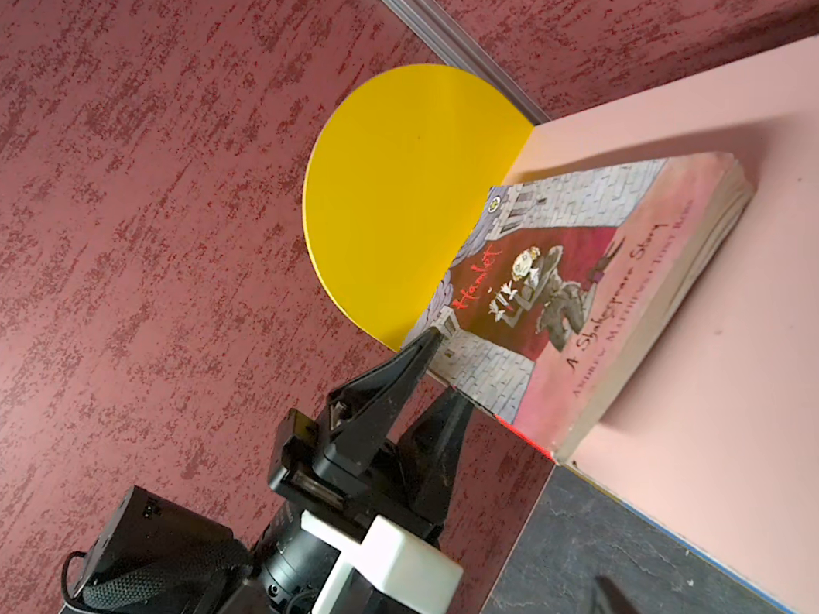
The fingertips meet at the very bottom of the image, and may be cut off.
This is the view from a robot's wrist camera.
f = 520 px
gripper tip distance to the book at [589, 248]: 199 mm
